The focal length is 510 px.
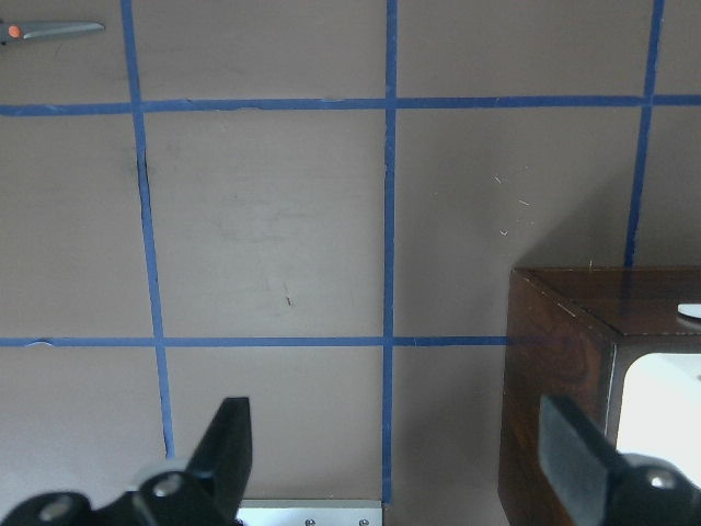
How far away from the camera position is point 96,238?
50.4cm

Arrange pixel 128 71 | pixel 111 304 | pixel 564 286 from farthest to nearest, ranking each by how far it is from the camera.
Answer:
1. pixel 111 304
2. pixel 128 71
3. pixel 564 286

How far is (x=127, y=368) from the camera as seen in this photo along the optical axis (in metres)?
0.530

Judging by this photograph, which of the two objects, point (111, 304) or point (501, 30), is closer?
point (501, 30)

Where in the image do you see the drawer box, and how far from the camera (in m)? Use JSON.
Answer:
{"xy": [564, 384], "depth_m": 0.400}

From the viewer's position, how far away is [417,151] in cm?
48.7

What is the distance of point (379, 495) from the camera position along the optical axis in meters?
0.555

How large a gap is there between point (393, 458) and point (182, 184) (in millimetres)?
360

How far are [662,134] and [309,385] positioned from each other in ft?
1.394

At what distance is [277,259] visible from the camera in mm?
508

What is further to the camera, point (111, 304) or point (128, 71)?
point (111, 304)

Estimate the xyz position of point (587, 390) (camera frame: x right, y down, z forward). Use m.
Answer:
(0.166, 0.092, 0.363)

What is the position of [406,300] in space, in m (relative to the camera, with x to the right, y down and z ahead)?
(0.052, 0.040, 0.514)

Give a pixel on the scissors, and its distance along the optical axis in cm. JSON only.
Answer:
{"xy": [57, 30], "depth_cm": 47.1}

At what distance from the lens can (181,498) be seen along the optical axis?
9.8 cm

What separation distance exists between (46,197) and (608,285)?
53.7cm

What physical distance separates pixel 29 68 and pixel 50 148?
0.249 ft

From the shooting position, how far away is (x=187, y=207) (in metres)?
0.500

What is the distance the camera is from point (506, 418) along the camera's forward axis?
52.2cm
